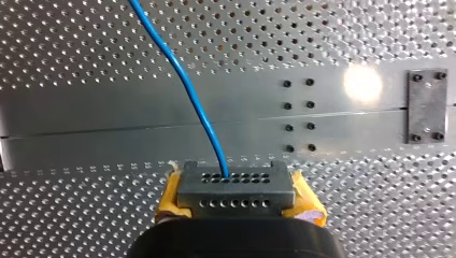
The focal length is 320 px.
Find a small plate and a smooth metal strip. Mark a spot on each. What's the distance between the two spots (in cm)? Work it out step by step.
Small plate: pixel (427, 105), depth ≈ 43.5 cm
Smooth metal strip: pixel (109, 114), depth ≈ 45.7 cm
Difference in the image plane ≈ 43.4 cm
Depth difference = 45.7 - 43.5 = 2.2 cm
Distance = √(difference in the image plane² + depth difference²) = √(43.4² + 2.2²) = 43.5 cm
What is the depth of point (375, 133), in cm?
45.0
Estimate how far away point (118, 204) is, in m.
0.483
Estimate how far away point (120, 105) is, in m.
0.454
